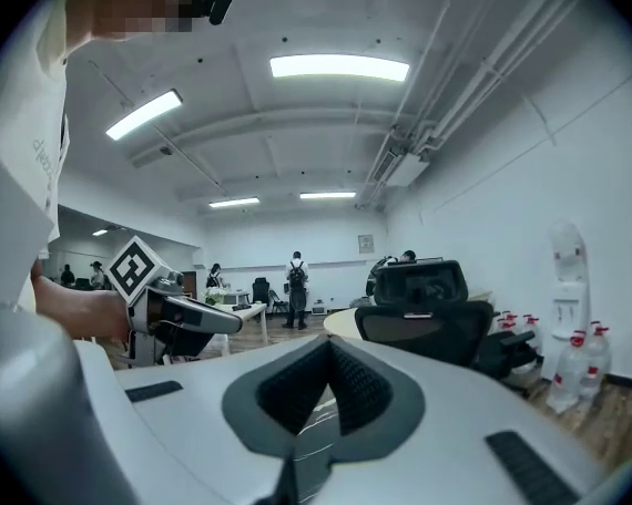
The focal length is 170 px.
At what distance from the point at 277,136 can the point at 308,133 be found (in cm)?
53.4

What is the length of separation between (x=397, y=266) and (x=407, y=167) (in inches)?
109.41

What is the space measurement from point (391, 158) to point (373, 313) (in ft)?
8.803

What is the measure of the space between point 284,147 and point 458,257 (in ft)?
11.384

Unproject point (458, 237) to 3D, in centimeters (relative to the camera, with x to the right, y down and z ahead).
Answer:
(208.1, -23.1, 197.4)

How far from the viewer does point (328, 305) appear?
4588 mm

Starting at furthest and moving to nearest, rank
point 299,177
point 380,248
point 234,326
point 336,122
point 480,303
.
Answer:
point 380,248
point 299,177
point 336,122
point 480,303
point 234,326

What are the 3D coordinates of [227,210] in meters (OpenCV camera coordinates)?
(-2.716, -1.276, 4.822)

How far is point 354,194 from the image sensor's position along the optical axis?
11.149 feet

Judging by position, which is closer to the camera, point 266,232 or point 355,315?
point 355,315

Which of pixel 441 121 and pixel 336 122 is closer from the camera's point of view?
pixel 441 121

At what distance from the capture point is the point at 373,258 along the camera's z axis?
182.02 inches

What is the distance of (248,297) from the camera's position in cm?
465.4

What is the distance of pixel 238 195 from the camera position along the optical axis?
3920mm

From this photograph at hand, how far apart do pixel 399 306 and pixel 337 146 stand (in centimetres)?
316.6

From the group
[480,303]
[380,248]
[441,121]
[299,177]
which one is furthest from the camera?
[380,248]

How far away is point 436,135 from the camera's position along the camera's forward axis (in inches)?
62.43

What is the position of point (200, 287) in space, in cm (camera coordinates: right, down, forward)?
(-364.4, 107.2, 468.8)

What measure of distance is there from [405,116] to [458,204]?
1.528m

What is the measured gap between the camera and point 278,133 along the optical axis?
2.287 m

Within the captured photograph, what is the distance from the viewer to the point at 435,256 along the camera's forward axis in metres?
2.552

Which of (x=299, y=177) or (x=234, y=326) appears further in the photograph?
(x=299, y=177)

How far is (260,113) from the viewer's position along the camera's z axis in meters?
1.977
